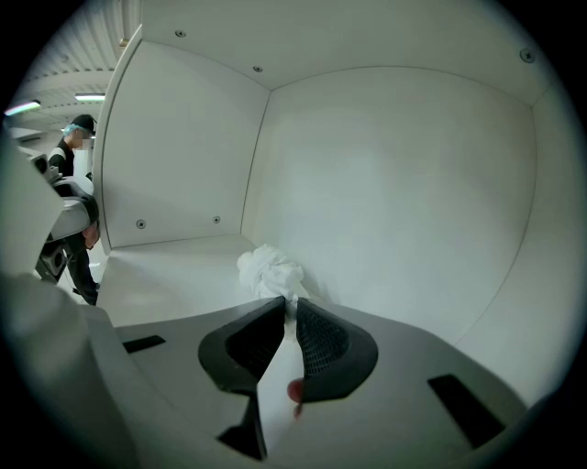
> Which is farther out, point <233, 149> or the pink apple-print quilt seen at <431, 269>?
not in the image
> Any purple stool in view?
no
